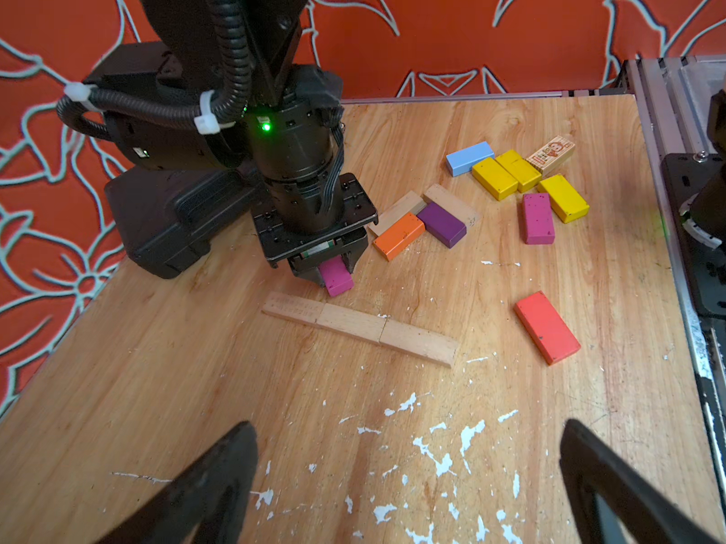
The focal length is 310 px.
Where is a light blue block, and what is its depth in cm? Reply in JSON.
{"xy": [467, 157], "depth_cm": 42.1}
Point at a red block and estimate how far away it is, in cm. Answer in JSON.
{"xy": [555, 341], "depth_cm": 28.1}
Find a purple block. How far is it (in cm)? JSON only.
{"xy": [446, 227], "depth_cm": 36.7}
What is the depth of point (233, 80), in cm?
15.7
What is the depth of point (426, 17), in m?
0.514
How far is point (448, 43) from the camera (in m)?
0.536
